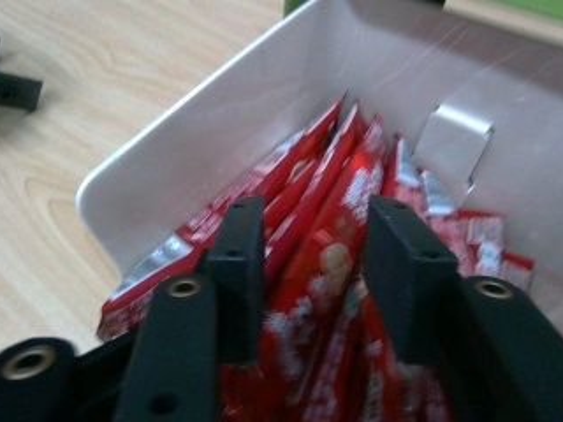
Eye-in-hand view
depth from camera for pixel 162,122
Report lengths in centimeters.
It's 11.1 centimeters away.
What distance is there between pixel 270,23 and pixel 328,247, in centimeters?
Somewhere around 29.4 centimeters.
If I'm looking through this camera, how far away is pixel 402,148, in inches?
6.8 inches, roughly.
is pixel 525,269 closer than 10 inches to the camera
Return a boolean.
true
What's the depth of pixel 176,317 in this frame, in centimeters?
That's 6.2 centimeters.
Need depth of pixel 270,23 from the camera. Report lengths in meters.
Estimated at 0.343 meters.
